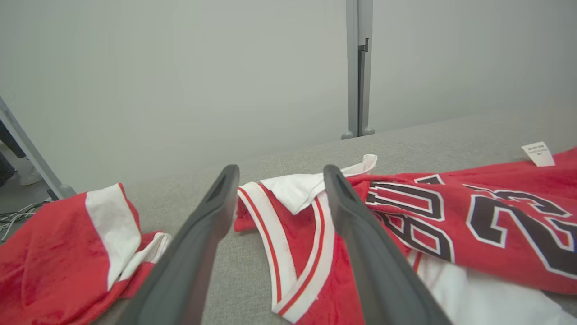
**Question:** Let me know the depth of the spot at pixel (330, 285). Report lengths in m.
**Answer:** That's 0.170 metres.

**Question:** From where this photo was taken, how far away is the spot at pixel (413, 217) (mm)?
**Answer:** Looks like 176 millimetres.

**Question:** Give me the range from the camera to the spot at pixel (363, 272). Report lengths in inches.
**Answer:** Looks like 2.6 inches.

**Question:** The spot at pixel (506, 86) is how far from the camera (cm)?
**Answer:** Roughly 67.0 centimetres.

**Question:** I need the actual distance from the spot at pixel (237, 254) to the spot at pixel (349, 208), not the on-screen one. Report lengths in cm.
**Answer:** 17.7 centimetres

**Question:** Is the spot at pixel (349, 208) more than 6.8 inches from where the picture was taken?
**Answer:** Nope

